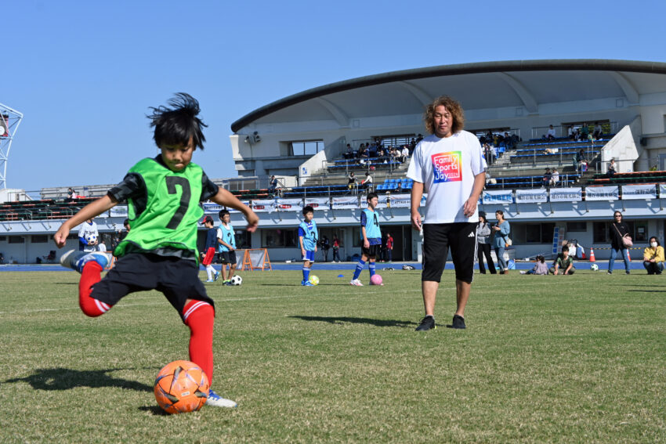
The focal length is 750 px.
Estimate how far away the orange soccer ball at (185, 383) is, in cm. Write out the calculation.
Edge pixels: (153, 386), (209, 387)
Real size ≈ 29.8 cm
Apparent size = sqrt((209 - 153)^2 + (387 - 386)^2) = 56 px
Depth = focal length * real size / apparent size = 750 * 29.8 / 56 = 399.1 cm
